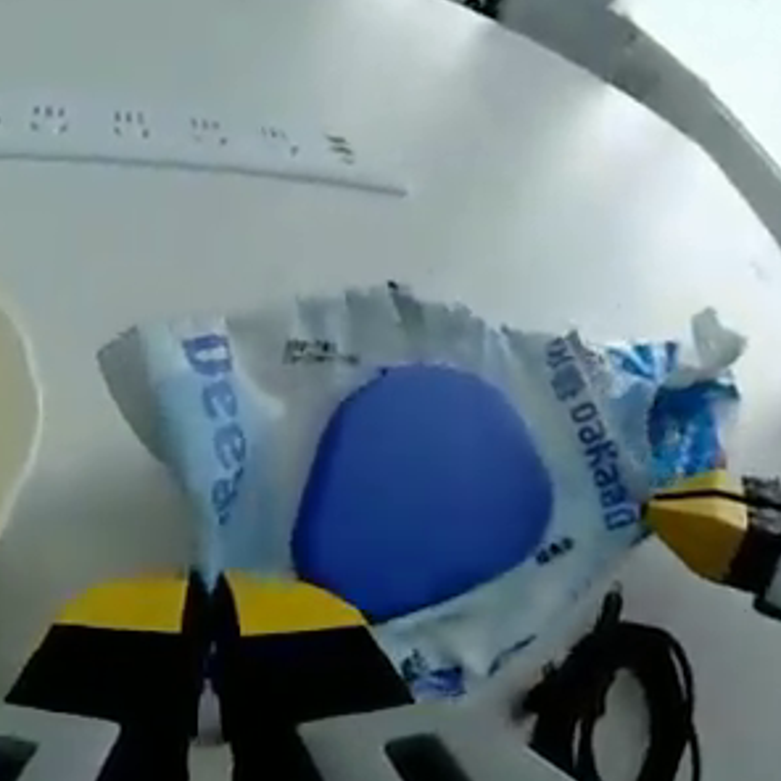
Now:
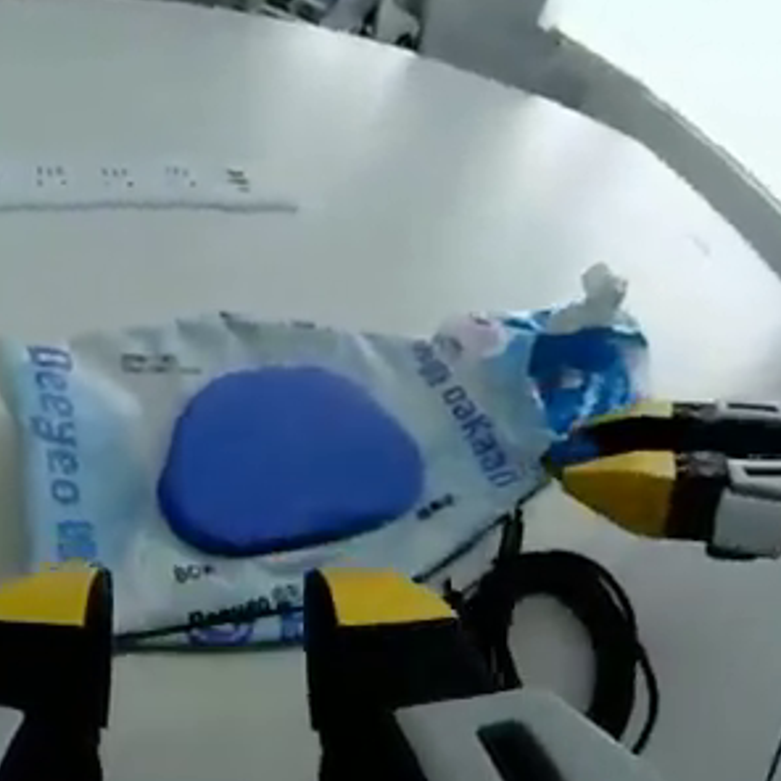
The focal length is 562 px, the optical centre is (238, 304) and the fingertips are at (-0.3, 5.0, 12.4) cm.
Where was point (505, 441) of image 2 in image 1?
[627, 472]
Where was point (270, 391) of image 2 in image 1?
[423, 397]
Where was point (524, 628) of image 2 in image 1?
[608, 711]
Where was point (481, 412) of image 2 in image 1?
[609, 438]
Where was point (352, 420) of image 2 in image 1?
[494, 440]
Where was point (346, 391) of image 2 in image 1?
[493, 403]
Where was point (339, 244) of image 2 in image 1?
[450, 235]
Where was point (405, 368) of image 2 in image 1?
[539, 375]
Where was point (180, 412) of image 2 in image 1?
[330, 417]
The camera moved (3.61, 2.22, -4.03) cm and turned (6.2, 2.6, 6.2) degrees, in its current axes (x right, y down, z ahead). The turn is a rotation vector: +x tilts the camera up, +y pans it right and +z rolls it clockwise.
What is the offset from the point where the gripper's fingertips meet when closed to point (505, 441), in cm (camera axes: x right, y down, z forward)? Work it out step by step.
In image 1: (627, 472)
Lens distortion: too large to triangulate
Estimated depth: about 23.3 cm
Right of the camera: about 12.3 cm
Down from the camera: about 6.3 cm
From the fingertips = (right, down, depth) - fingertips = (12.3, 6.3, 23.3) - (-0.3, 5.0, 12.4) = (12.6, 1.3, 10.9) cm
Between the fingers? no
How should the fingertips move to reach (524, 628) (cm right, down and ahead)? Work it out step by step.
In image 1: (608, 711)
Lens distortion: too large to triangulate
Estimated depth: about 17.3 cm
Right of the camera: about 11.3 cm
Down from the camera: about 12.8 cm
From the fingertips = (right, down, depth) - fingertips = (11.3, 12.8, 17.3) - (-0.3, 5.0, 12.4) = (11.6, 7.8, 4.9) cm
Between the fingers? no
